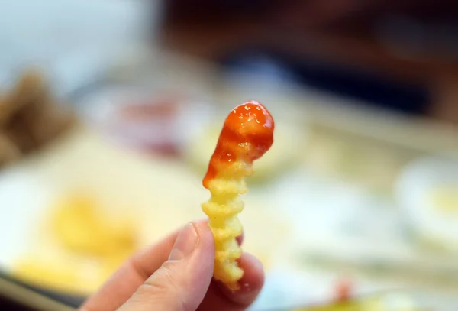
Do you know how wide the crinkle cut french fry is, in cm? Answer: around 1.4 centimeters
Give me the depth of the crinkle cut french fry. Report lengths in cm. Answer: around 26.9 centimeters
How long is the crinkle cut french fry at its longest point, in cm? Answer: around 6.0 centimeters
